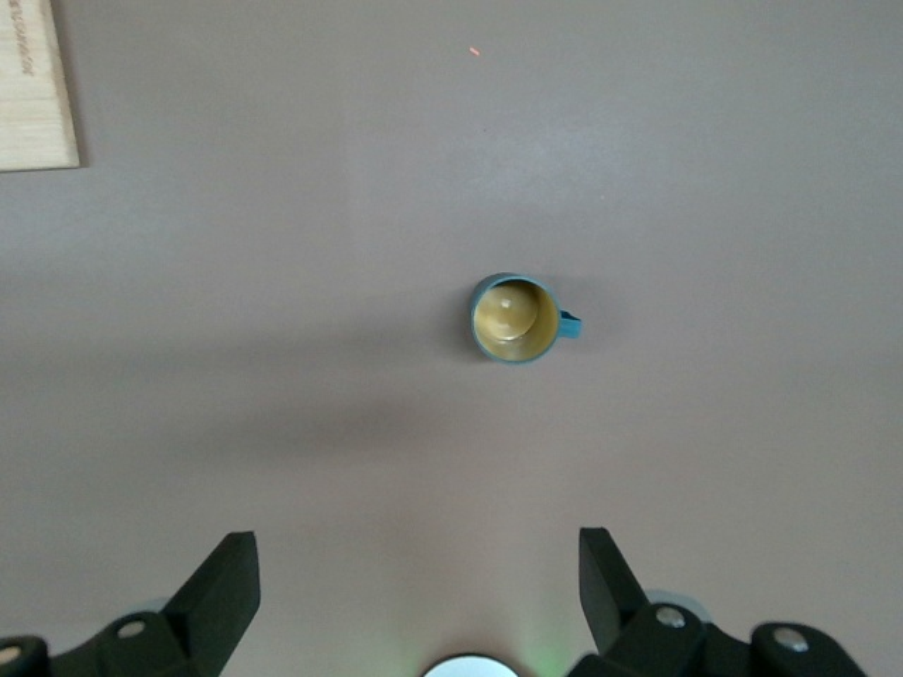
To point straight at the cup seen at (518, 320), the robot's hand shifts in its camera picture up.
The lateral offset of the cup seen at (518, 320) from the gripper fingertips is 0.08 m right.
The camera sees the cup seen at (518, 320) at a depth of 0.58 m.
